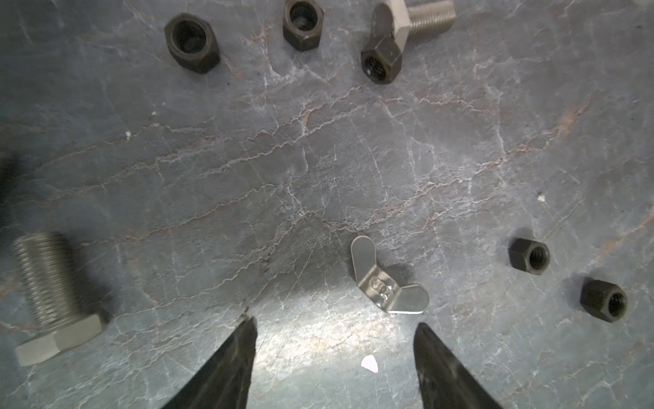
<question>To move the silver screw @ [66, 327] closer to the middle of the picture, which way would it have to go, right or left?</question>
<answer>right</answer>
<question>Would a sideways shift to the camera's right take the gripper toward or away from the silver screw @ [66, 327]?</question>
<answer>away from</answer>
